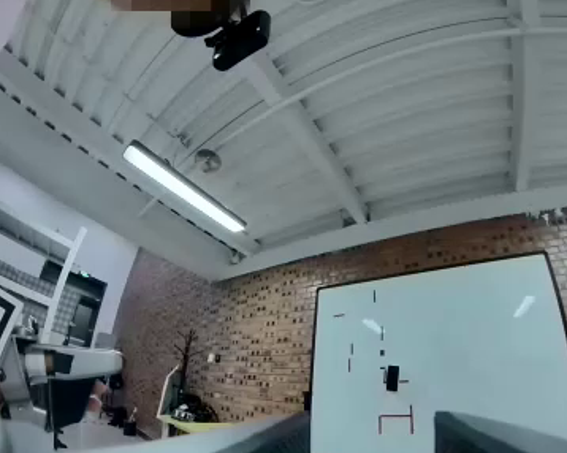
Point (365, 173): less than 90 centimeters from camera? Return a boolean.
False
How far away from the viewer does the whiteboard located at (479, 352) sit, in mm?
Approx. 618 millimeters.
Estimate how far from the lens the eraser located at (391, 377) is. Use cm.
Approx. 79.1 centimeters.
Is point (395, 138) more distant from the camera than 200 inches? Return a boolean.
False
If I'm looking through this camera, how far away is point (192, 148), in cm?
Approx. 227.4 centimeters.
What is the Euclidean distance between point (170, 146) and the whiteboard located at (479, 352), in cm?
Approx. 271.6 centimeters.
